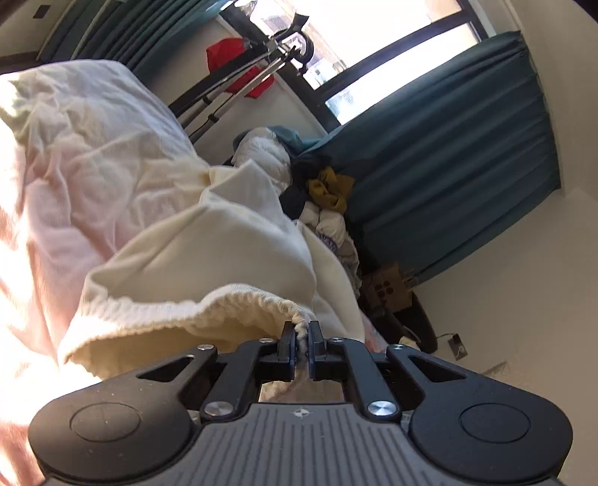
Input: Compute the depth of the point at column 421, row 248 in camera coordinates. Tell me briefly.
Output: I'd estimate 1.89 m.
Input: How far is the point at column 377, row 52 from me, looking through this camera? Tell me briefly.
Output: Maybe 1.26 m.
Input: Find which of the point at column 138, row 193 and the point at column 276, row 85 lies farther from the camera. Tell me briefly.
Output: The point at column 276, row 85 sits farther back.
Input: I'm wondering how far the point at column 377, row 52 is from the point at column 333, row 142. Tell me briefly.
Output: Around 0.69 m.
Input: Let me know whether the point at column 90, row 95 is farther from the camera than 0.1 m.
Output: Yes.
Input: Could you work out the distance between the point at column 138, row 193 and the point at column 421, row 248? Tell me briefly.
Output: Estimated: 1.92 m.
Input: Guess how far the point at column 333, row 142 is from the lens. Tell me briefly.
Output: Depth: 1.32 m.
Input: The point at column 90, row 95 is how far from the point at column 196, row 388? Tell me briefly.
Output: They're about 0.40 m apart.
